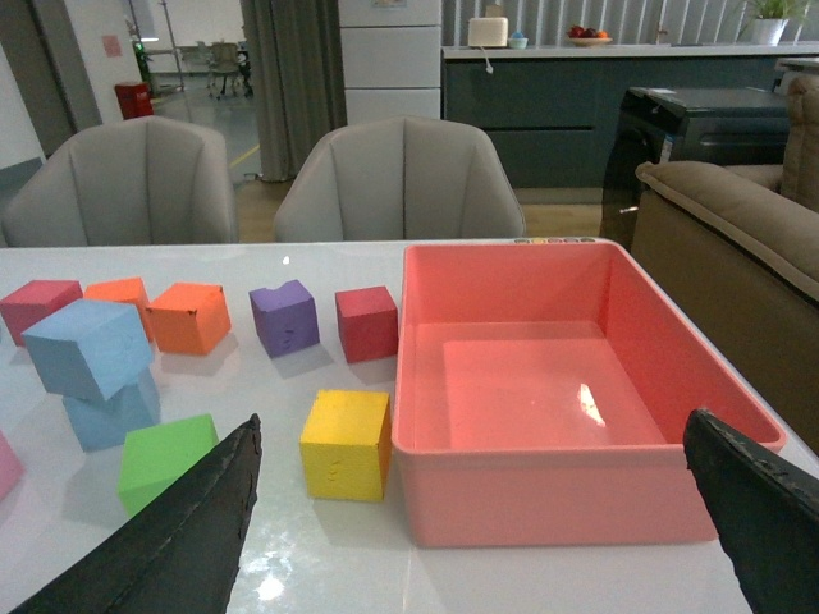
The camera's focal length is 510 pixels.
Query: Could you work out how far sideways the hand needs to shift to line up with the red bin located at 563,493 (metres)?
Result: Right 0.091 m
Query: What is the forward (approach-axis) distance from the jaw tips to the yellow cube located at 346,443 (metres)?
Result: 0.202 m
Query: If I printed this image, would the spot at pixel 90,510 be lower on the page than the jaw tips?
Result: Yes
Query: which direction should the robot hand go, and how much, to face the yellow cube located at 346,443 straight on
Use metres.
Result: Left 0.057 m / down 0.202 m
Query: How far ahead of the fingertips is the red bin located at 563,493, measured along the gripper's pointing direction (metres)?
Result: 0.153 m
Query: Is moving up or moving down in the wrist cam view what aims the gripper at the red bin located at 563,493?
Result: Down
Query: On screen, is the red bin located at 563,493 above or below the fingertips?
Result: Below
